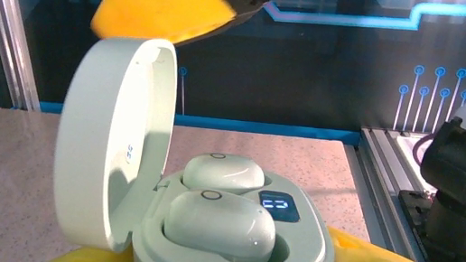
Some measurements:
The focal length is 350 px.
Query: Scanning this image right to left, as in Arabic, would you reach the charging case near column 89, row 154 before or after the centre? Answer in JSON.
Result: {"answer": "after"}
Query: Is more or less of the charging case near column 89, row 154 found on the photo's right half than on its left half? Answer in JSON.
Result: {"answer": "less"}
